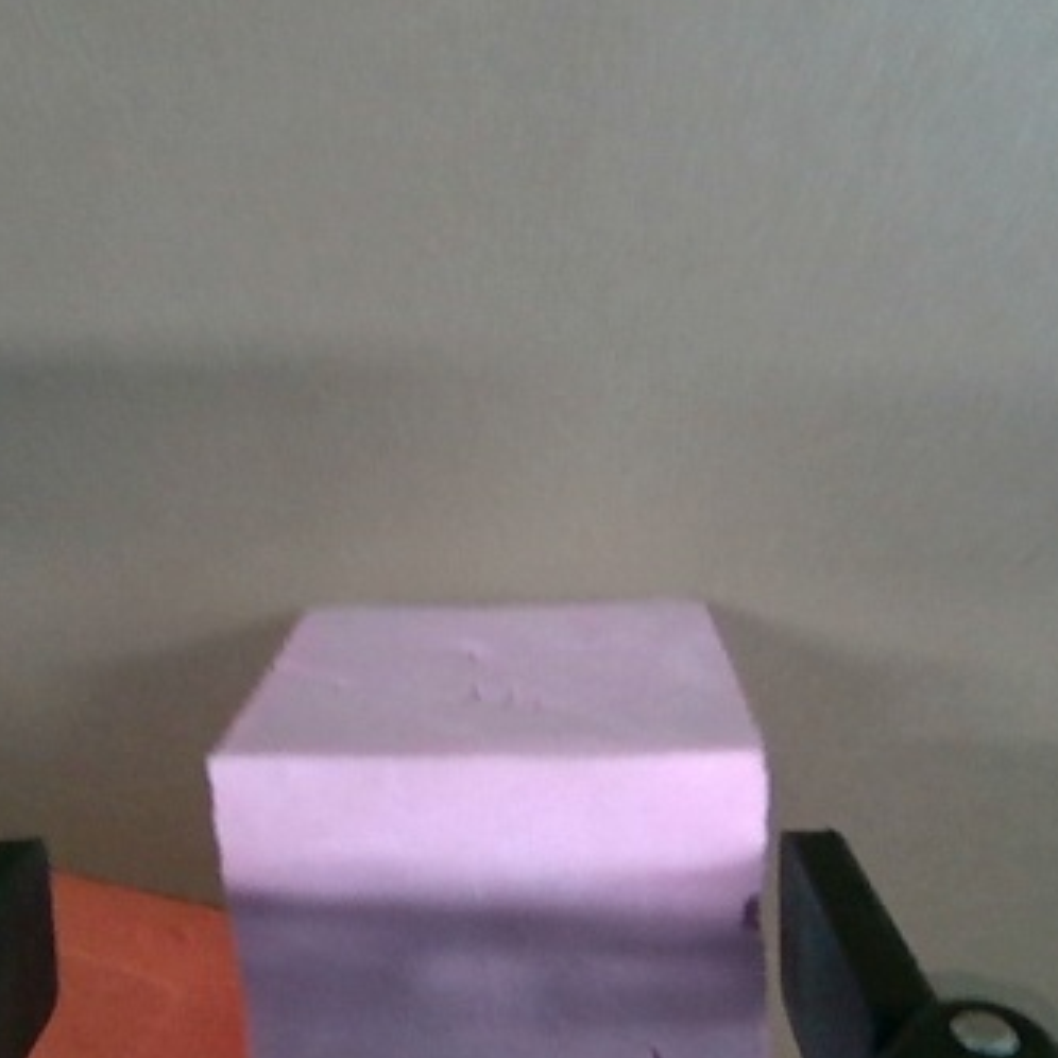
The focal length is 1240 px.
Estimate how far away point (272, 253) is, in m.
0.192
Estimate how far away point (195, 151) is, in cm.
19.1
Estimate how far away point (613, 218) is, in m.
0.189
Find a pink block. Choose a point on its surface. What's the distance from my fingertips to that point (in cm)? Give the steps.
Where the fingertips would meet: pixel (420, 849), depth ≈ 16.4 cm
Pink block: pixel (498, 811), depth ≈ 13.8 cm
Forward = object depth − fingertip depth = 13.8 − 16.4 = -2.6 cm
Right of the fingertips ≈ 1.0 cm
Down from the fingertips ≈ -1.4 cm
Total distance = √(forward² + right² + down²) = √((-2.6)² + 1.0² + (-1.4)²) = 3.1 cm
